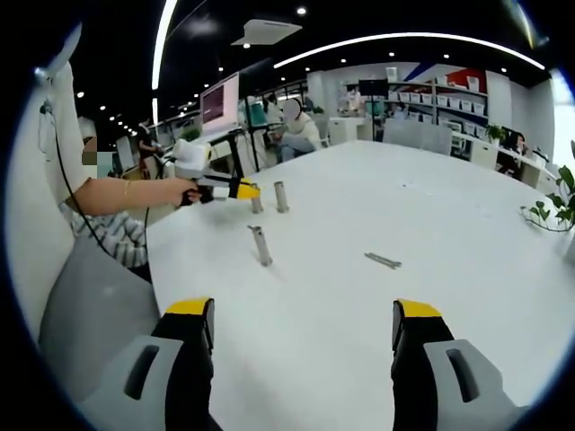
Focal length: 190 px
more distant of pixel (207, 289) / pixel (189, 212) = Pixel (189, 212).
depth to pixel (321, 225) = 0.35 metres.
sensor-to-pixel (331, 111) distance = 4.99 metres.
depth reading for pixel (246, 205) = 0.46 metres.
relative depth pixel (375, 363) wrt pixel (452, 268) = -0.07 metres.
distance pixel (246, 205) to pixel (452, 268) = 0.45 metres.
